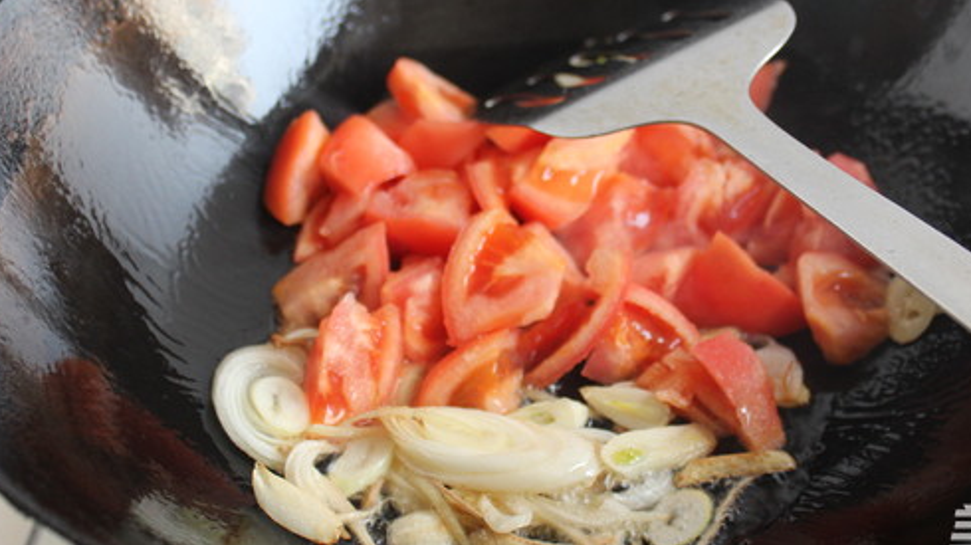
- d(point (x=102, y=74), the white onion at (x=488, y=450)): 0.138m.
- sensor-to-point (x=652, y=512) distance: 0.421m.
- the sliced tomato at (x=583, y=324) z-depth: 0.450m.
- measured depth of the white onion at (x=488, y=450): 0.418m.
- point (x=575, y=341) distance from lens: 0.446m.
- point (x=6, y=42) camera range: 0.443m.
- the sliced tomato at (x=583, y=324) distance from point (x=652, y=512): 0.052m.
